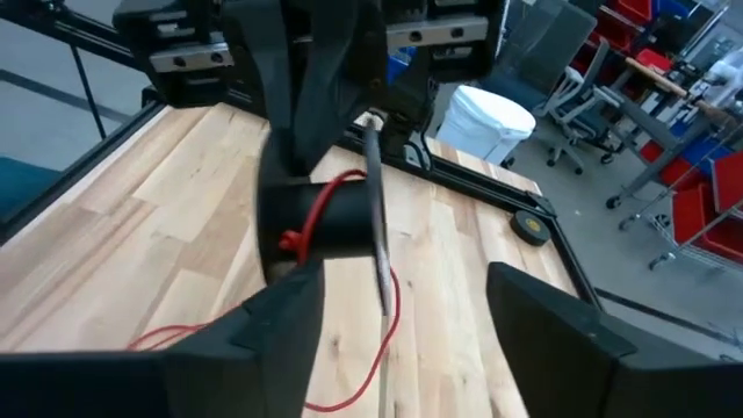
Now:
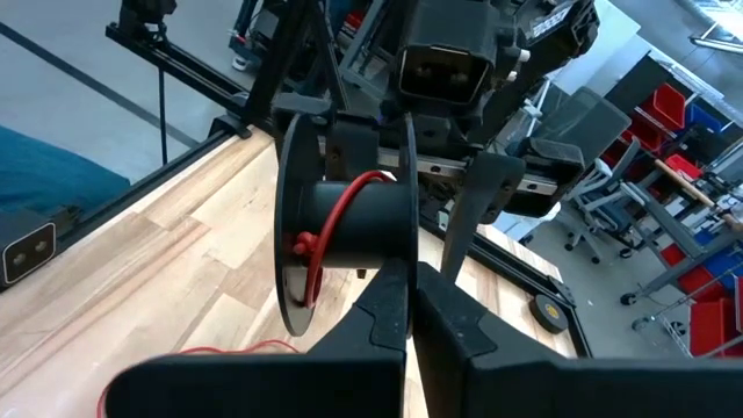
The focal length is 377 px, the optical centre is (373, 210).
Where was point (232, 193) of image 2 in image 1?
[176, 165]
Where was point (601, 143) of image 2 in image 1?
[570, 50]
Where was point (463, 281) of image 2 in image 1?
[439, 211]
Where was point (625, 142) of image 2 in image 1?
[593, 45]
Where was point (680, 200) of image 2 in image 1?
[655, 96]
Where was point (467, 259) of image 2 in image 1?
[441, 189]
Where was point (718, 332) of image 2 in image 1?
[699, 217]
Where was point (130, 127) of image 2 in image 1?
[75, 121]
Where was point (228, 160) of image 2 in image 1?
[166, 131]
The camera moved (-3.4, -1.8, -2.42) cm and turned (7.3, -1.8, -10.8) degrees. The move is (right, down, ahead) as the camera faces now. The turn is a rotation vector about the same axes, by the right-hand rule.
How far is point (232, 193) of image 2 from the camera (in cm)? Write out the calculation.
In image 1: (176, 165)
Lens distortion: small
With the camera's turn undone = (176, 165) rotated by (-7.3, 1.8, 10.8) degrees = (200, 179)
Shift in x = 200 - 232 = -32 px
Pixels from centre = 200 - 373 = -173 px
Depth = (focal length · move right - pixels from centre · move ahead) / shift = (377 · (-3.4) - (-173) · (-2.42)) / (-32) = (-1281.8 - 418.66) / (-32) = -1700.46 / (-32) = 53.1 cm
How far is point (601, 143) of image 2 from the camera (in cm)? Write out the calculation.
In image 1: (570, 50)
Lens distortion: small
With the camera's turn undone = (570, 50) rotated by (-7.3, 1.8, 10.8) degrees = (599, 141)
Shift in x = 599 - 601 = -2 px, too small to triangulate
Depth ≈ 265.9 cm
